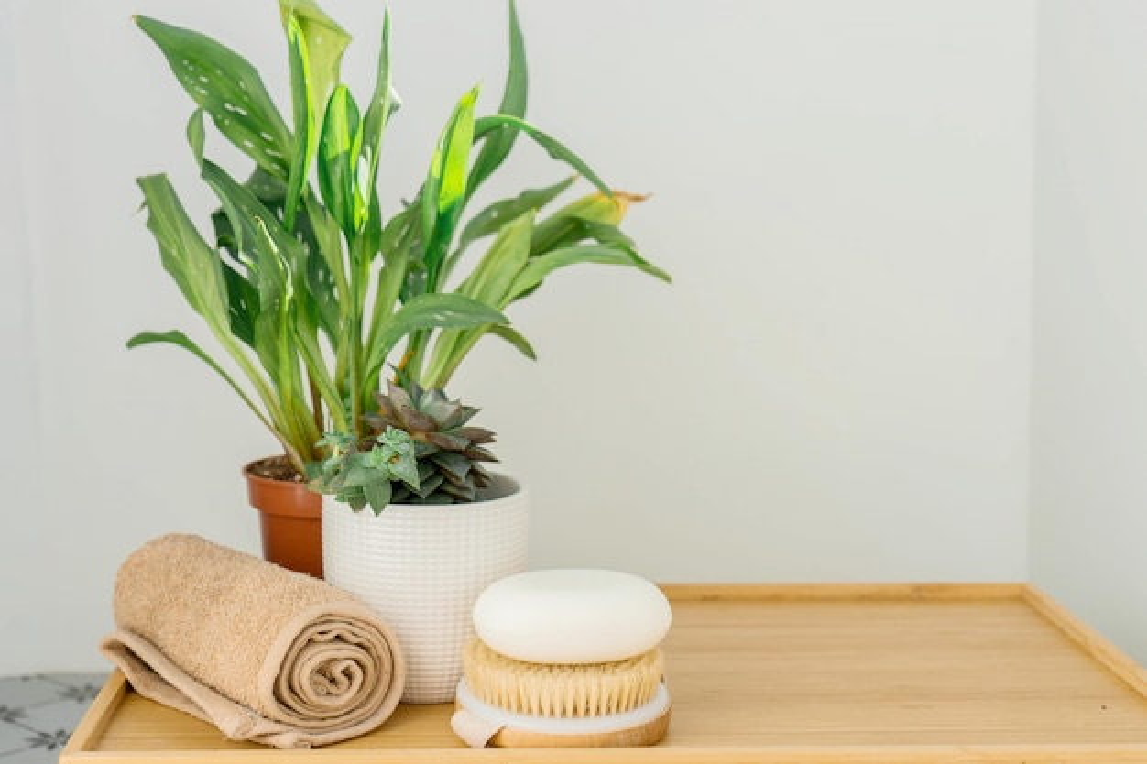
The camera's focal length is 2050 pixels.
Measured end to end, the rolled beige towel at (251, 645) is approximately 0.18 metres.
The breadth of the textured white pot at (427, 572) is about 0.12 metres.
